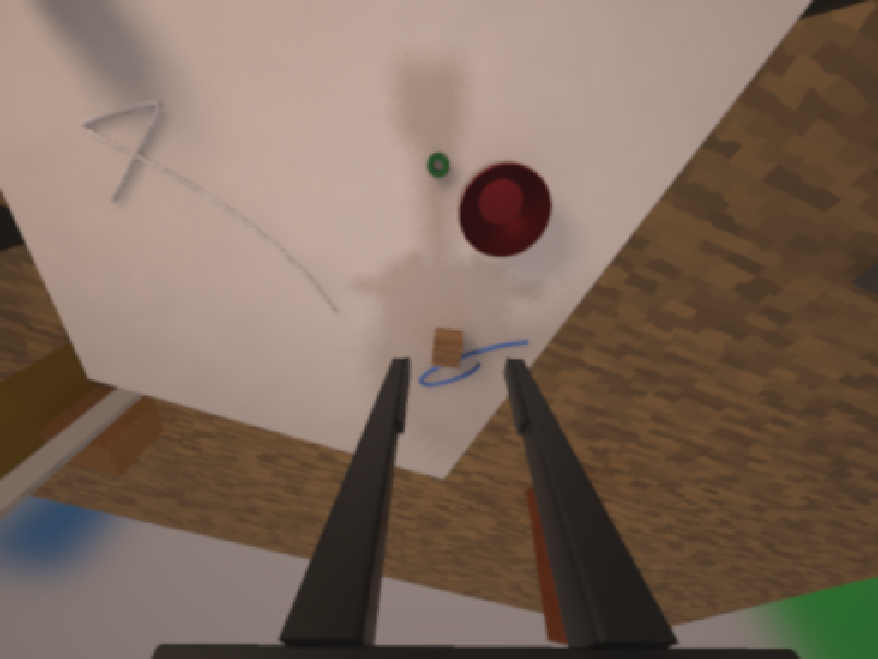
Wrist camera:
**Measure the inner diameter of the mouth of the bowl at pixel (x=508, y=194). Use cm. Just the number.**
8.4

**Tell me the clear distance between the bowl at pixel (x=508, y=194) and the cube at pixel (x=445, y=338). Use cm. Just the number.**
12.9

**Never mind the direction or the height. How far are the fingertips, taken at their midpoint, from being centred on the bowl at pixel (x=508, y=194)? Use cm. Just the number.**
3.6

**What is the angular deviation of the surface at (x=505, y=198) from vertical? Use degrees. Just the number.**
90

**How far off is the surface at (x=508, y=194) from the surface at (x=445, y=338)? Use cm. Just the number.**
18.7

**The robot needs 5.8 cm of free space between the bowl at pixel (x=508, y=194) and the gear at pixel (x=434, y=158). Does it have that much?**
no

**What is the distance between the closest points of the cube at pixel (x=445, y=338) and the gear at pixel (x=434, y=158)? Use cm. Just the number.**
18.9

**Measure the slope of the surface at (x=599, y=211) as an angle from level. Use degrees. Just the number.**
0

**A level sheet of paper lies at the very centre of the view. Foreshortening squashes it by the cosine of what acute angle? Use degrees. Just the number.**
36

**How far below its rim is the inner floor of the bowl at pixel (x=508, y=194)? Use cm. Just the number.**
4.3

